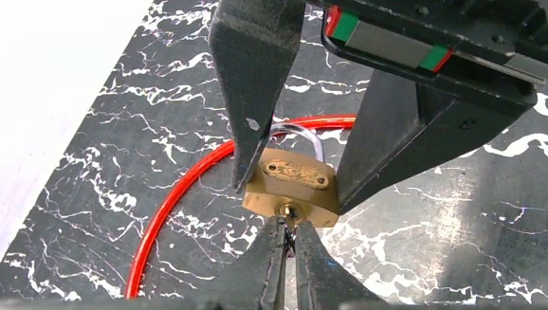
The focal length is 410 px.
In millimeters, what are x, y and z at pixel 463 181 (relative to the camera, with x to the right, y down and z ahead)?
(161, 23, 338)

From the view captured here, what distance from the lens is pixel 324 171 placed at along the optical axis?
0.549ft

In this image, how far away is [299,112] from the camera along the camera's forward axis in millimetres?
458

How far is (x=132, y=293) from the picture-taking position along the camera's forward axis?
44.4 centimetres

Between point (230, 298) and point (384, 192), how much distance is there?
311mm

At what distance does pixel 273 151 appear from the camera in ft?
0.549

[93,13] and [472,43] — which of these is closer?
[472,43]

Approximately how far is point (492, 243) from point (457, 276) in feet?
0.123

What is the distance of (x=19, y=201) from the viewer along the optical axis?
0.604 meters

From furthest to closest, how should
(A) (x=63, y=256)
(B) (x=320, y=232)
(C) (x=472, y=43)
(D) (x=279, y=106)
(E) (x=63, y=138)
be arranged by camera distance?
1. (E) (x=63, y=138)
2. (A) (x=63, y=256)
3. (D) (x=279, y=106)
4. (B) (x=320, y=232)
5. (C) (x=472, y=43)

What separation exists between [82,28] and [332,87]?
41.6cm

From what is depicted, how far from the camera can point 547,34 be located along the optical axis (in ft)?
0.312

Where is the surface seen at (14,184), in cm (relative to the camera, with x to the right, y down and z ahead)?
(-36.7, 4.2, 59.6)

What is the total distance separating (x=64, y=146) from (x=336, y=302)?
66.2 centimetres

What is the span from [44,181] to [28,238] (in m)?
0.089

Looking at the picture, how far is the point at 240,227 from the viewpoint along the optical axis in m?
0.423

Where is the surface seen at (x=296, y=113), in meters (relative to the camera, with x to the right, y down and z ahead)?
(0.026, -0.046, 0.459)

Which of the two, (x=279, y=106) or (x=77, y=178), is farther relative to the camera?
(x=77, y=178)

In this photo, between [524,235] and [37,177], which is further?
[37,177]

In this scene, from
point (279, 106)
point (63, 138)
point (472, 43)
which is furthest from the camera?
point (63, 138)

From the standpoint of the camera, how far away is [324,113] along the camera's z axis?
0.440 m

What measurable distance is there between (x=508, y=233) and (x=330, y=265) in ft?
0.889

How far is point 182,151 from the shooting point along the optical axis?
1.696ft
